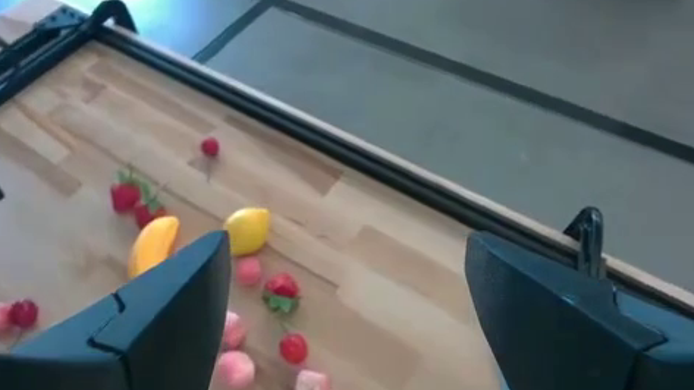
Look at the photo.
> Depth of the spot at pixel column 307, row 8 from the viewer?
211.7 centimeters.
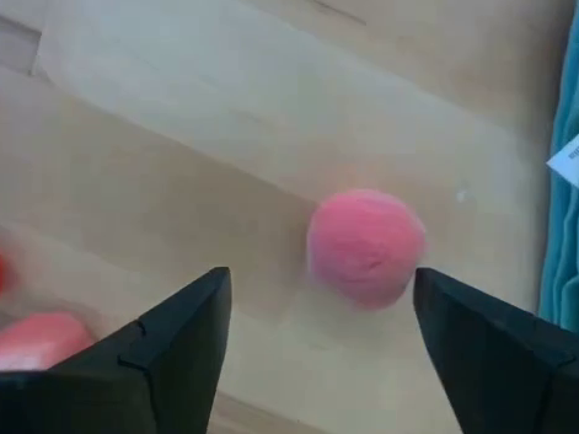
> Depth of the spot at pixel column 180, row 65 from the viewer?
11.3 centimeters.
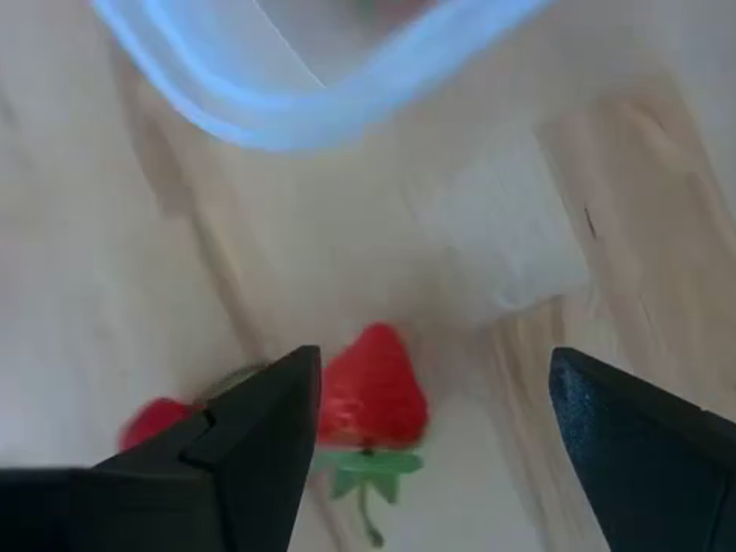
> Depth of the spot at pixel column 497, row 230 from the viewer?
14.2 centimeters.
